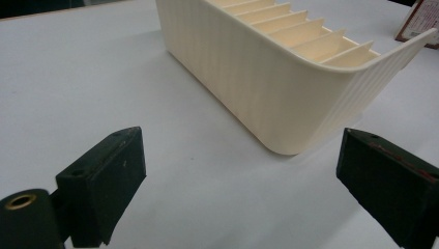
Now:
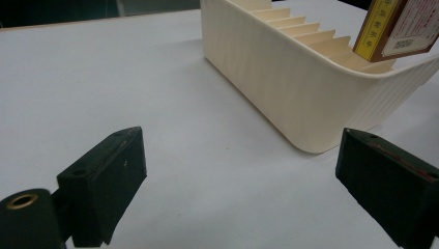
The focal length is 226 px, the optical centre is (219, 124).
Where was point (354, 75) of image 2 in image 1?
moved
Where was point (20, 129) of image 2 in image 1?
out of view
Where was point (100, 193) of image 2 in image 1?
on the gripper
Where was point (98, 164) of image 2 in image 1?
on the gripper
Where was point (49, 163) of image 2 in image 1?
out of view
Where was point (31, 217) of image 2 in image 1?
on the gripper
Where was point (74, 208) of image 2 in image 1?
on the gripper
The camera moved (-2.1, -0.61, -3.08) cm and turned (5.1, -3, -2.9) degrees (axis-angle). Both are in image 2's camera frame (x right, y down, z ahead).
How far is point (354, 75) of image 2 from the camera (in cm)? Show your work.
Match in image 1: it moved, so can't triangulate
Estimated depth ≈ 20.5 cm
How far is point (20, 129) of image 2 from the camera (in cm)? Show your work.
Match in image 1: out of view, so can't triangulate
Estimated depth ≈ 27.9 cm
